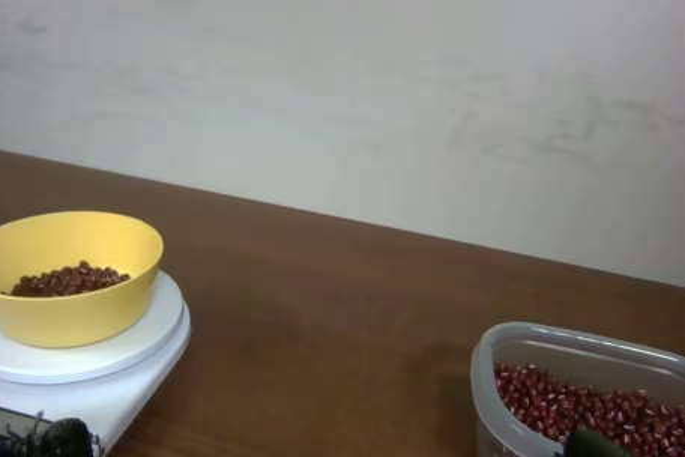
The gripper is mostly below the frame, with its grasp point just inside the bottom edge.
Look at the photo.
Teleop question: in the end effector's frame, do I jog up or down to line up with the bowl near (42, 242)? It's down.
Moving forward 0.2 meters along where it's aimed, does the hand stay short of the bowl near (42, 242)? Yes
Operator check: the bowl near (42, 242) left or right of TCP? Left for the bowl near (42, 242).
